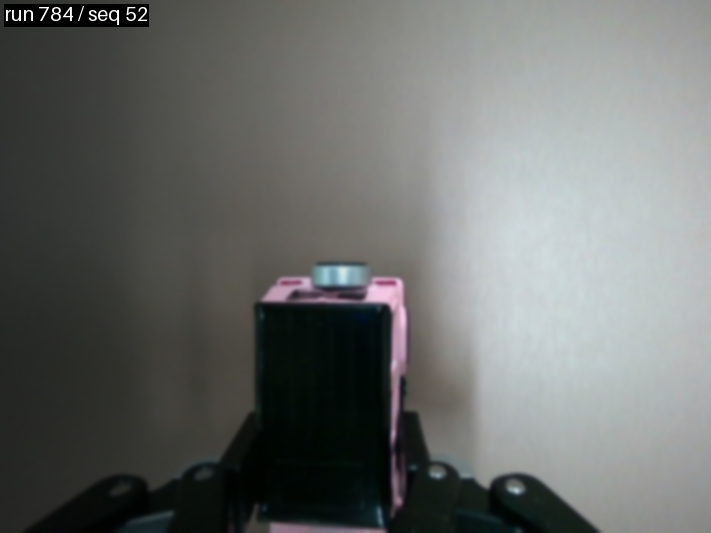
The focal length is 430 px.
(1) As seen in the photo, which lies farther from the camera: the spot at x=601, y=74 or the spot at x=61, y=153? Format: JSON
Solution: {"answer": "spot at x=61, y=153"}
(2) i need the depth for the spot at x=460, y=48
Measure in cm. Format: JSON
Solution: {"answer_cm": 16.2}
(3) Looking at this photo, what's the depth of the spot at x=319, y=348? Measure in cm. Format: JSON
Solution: {"answer_cm": 12.7}
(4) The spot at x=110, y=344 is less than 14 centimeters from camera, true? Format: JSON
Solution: {"answer": false}
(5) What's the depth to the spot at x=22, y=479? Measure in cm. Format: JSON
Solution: {"answer_cm": 19.2}
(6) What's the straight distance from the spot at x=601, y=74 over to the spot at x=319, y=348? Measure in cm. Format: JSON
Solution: {"answer_cm": 14.1}
